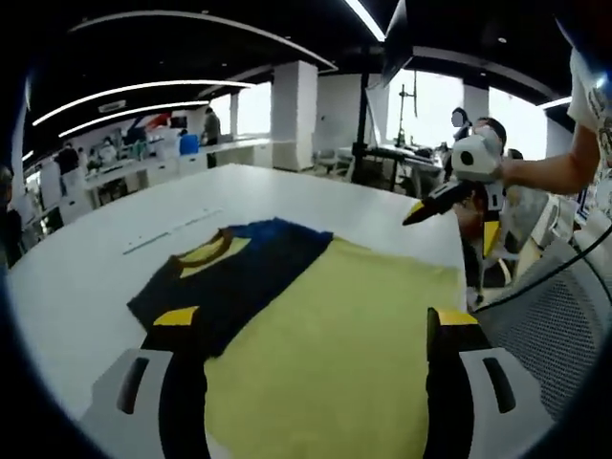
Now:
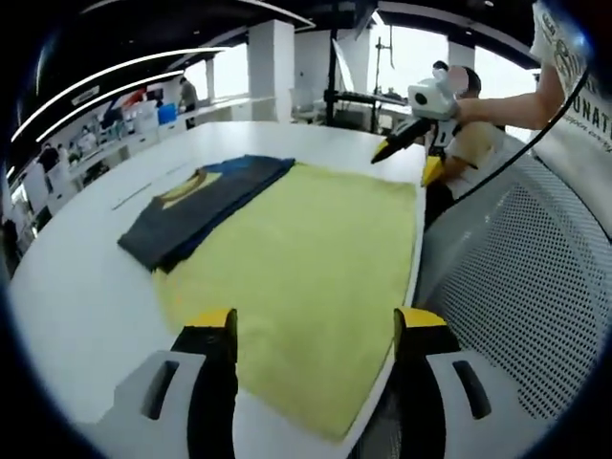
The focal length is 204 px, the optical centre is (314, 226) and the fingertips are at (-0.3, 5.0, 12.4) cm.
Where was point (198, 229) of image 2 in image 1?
[228, 323]
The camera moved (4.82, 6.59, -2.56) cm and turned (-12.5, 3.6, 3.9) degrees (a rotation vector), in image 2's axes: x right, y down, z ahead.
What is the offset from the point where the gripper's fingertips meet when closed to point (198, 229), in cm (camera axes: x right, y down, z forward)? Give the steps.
Match in image 1: (228, 323)
Lens distortion: too large to triangulate
Estimated depth ≈ 23.4 cm
Right of the camera ≈ -15.1 cm
Down from the camera ≈ 0.5 cm
Offset = (right, down, depth) - fingertips = (-15.1, 0.5, 23.4) - (-0.3, 5.0, 12.4) = (-14.8, -4.5, 11.0) cm
Between the fingers? no
